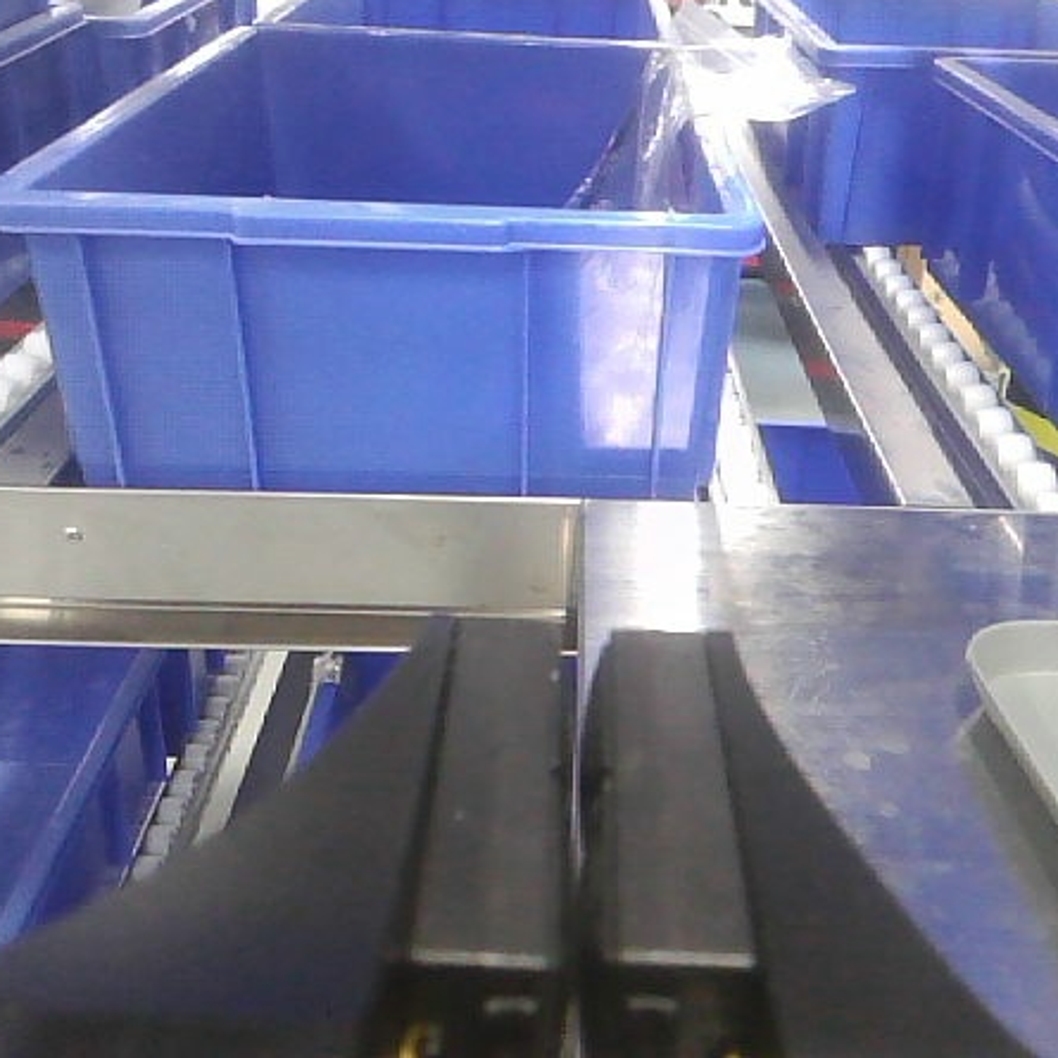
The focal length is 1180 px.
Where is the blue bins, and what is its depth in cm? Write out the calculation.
Location: (369, 322)
Edges: (32, 251), (738, 270)
Size in pixels = √((738 − 32)² + (270 − 251)²) = 706 px
Real size ≈ 31.8 cm
Depth = focal length × real size / size in pixels = 1180 × 31.8 / 706 = 53.2 cm
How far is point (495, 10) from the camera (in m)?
1.37
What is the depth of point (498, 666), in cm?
10.5
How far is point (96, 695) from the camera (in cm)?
115.8
